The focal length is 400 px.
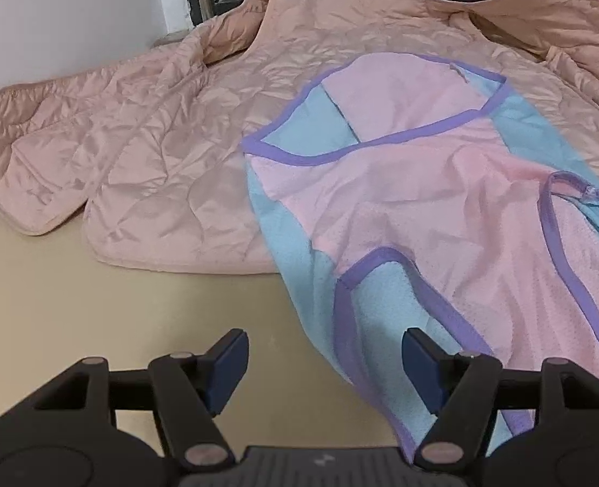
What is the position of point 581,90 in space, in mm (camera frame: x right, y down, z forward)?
(340, -187, 378)

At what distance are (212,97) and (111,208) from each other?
194mm

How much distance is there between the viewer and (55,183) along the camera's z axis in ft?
1.15

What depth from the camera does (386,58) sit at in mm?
464

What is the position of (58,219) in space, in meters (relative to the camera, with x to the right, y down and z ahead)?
(-0.211, -0.020, 0.308)

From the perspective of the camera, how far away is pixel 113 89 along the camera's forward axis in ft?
1.60

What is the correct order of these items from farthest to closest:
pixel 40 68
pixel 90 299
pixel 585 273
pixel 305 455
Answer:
pixel 40 68
pixel 90 299
pixel 585 273
pixel 305 455

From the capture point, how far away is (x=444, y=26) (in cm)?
55.2

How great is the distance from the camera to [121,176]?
0.32m

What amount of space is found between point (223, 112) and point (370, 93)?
0.15m

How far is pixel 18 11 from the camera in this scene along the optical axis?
355 millimetres

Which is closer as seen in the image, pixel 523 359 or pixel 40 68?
pixel 523 359

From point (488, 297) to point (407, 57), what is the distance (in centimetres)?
36.6

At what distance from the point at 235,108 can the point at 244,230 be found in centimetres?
18.5

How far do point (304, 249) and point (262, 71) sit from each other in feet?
1.04

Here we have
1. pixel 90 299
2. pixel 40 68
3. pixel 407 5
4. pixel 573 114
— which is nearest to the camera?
pixel 90 299

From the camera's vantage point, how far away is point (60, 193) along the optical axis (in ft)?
1.06

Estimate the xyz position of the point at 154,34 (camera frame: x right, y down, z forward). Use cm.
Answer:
(-30.3, -42.3, 71.1)

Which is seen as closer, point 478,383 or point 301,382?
point 478,383

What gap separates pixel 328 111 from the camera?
37.4 centimetres

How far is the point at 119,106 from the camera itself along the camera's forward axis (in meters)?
0.45

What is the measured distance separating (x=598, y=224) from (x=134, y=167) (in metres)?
0.37
